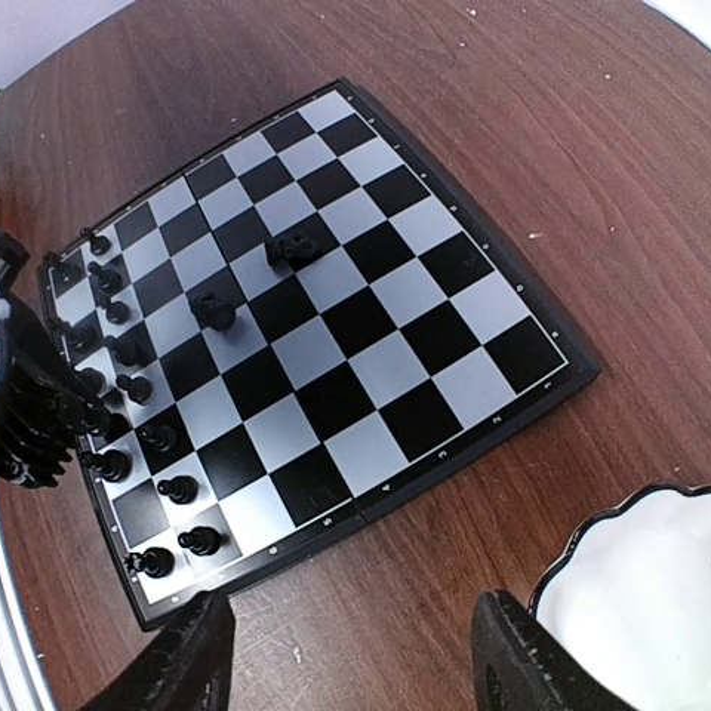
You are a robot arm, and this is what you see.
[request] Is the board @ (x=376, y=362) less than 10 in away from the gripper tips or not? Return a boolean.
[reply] True
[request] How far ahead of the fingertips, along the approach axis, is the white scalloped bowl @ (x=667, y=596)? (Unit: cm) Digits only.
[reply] 6.8
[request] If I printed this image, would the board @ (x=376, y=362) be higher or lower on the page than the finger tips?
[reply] Higher
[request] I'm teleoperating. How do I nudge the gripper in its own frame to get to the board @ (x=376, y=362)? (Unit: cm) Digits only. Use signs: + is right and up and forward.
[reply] 1.5, -2.2, 17.3
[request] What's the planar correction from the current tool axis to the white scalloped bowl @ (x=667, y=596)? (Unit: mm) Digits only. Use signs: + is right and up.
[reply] 159, -103
